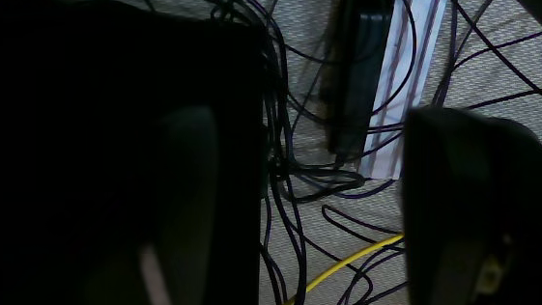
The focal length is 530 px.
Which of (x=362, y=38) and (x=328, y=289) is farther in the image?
(x=328, y=289)

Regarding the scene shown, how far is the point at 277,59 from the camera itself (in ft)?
2.19

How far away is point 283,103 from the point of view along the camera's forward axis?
676 mm

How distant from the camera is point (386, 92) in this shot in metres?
0.65

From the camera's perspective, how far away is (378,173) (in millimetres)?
715

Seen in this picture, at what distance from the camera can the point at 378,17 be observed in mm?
584

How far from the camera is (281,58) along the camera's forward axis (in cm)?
66.6

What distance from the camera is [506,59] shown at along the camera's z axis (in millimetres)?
667

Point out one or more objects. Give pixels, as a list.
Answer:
- yellow cable (331, 270)

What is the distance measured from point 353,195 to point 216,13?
0.31m

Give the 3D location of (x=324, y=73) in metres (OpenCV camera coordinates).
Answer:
(0.069, -0.100, 0.673)

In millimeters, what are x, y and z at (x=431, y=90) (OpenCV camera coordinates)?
(215, -83, 689)

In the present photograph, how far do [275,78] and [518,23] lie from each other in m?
0.32

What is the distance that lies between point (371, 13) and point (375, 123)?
14.8 cm

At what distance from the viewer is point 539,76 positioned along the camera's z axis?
68.5 cm

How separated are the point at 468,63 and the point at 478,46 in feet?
0.08
